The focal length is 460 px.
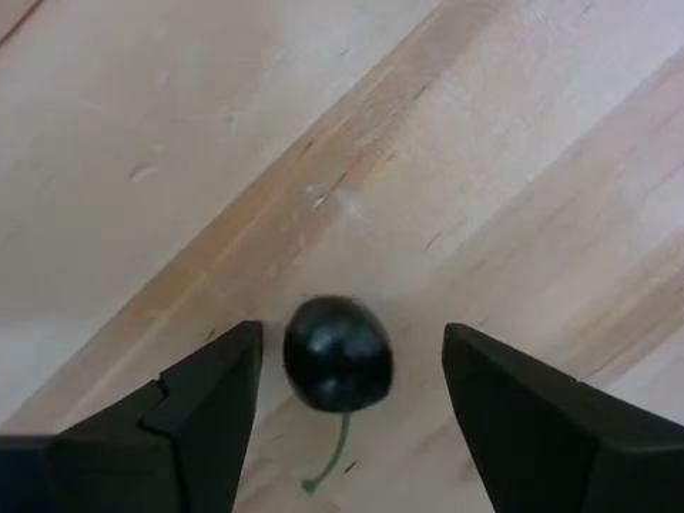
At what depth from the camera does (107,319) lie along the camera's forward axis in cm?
10.5

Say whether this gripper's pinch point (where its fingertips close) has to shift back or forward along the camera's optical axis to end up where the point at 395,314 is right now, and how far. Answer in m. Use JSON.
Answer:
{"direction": "forward", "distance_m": 0.023}

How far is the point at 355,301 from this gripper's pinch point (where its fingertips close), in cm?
1.8

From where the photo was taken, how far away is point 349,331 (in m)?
0.114

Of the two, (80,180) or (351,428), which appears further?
(351,428)

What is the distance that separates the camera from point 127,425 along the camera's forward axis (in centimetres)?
5.9

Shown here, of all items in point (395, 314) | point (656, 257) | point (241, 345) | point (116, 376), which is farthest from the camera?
point (656, 257)

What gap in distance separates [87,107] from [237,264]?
0.046 m

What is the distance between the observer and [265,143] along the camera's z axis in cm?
10.1

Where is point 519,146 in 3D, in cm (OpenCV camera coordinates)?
(4.6, -2.9, 12.4)

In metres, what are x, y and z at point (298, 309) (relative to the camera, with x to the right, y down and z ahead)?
(-0.011, 0.014, 0.118)

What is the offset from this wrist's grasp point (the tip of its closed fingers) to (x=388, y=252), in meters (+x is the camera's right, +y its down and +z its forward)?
(0.010, -0.021, 0.014)

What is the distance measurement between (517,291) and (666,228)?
0.055m

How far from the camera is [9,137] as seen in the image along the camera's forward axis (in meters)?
0.085

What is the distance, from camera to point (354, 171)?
111mm

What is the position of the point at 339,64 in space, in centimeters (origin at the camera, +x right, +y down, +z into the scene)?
(-0.1, -4.2, 10.0)

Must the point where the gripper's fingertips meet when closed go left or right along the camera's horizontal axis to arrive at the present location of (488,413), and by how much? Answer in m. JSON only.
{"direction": "right", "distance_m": 0.024}

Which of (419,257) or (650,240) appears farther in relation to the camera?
(650,240)

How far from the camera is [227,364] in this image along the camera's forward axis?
8.0 centimetres

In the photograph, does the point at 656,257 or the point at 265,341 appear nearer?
the point at 265,341

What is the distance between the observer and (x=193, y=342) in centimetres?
11.5

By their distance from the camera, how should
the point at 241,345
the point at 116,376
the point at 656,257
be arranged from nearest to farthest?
the point at 241,345 → the point at 116,376 → the point at 656,257

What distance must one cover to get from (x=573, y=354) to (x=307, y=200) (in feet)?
0.362

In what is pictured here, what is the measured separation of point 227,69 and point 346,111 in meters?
0.028

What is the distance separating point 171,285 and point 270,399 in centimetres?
4.5

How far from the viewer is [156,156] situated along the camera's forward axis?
0.095 meters

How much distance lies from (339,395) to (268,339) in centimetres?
2.4
